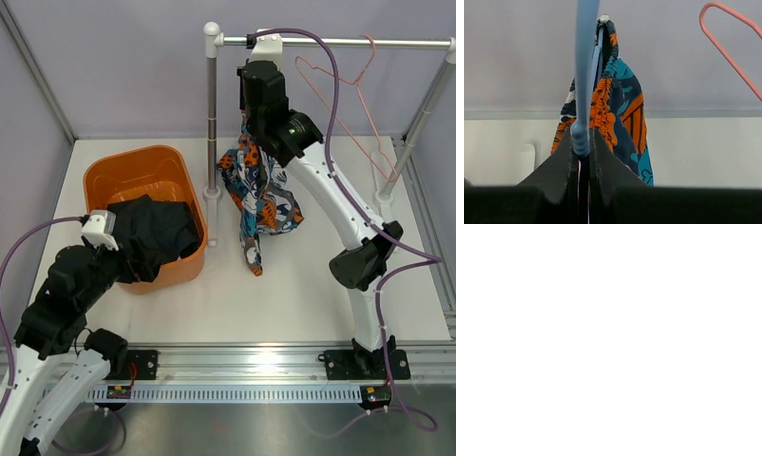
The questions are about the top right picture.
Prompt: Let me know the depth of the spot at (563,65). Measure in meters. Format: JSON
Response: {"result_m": 0.516}

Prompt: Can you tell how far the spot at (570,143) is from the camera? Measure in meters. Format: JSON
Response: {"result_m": 0.118}

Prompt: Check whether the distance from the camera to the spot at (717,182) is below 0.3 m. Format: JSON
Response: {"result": false}

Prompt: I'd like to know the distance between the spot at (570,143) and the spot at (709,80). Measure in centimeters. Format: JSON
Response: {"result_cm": 50.7}

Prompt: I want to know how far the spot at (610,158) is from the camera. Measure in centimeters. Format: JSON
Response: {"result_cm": 10.3}

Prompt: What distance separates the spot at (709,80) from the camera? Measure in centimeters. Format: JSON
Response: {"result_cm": 57.7}

